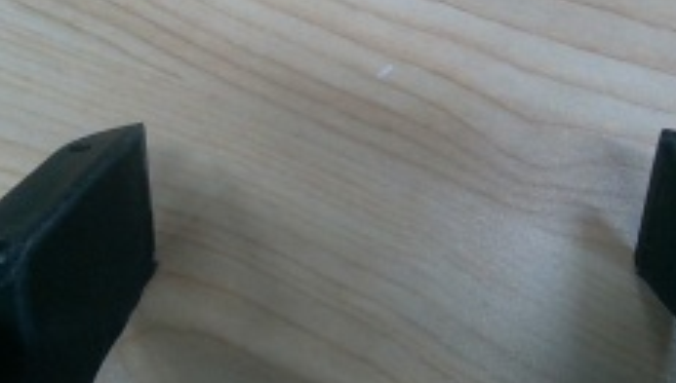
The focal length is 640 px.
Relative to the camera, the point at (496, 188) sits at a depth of 4.2 in.
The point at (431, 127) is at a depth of 4.4 in.
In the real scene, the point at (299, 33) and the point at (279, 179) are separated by 1.2 in, point to point.
